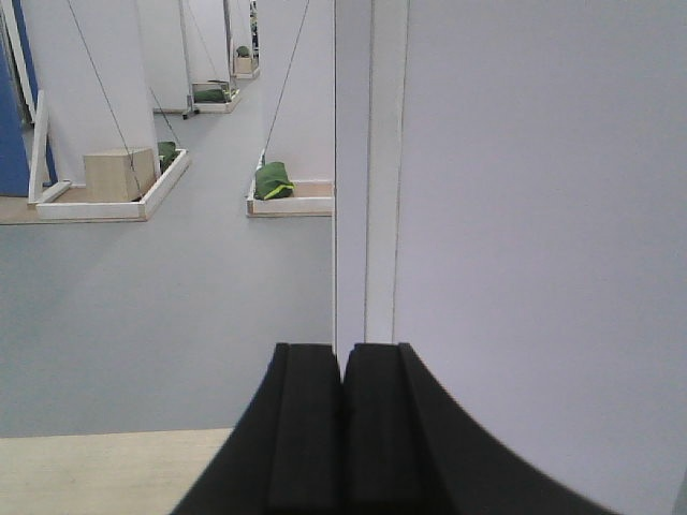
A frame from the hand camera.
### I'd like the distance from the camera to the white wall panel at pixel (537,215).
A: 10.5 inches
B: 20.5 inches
B: 20.5 inches

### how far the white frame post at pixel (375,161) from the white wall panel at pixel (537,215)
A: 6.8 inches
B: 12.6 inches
A: 6.8 inches

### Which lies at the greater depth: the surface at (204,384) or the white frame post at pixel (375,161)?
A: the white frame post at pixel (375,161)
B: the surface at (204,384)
B: the surface at (204,384)

